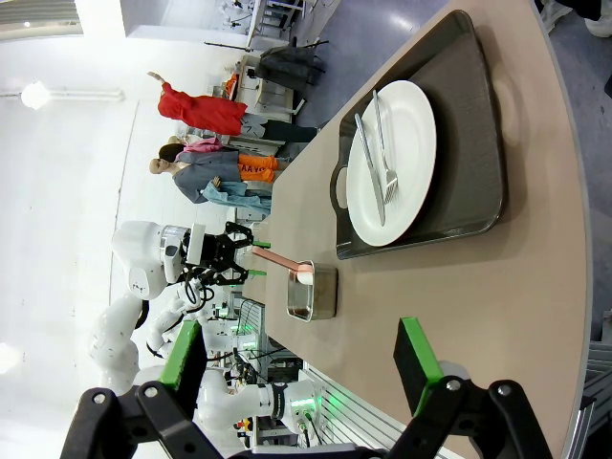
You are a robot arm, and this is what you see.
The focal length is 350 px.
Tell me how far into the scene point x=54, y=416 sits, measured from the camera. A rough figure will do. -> Approximately 3.7 m.
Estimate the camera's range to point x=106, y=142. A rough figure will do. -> Approximately 4.2 m.
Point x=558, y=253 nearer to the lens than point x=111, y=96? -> Yes.
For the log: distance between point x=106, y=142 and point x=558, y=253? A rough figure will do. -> Approximately 5.2 m.
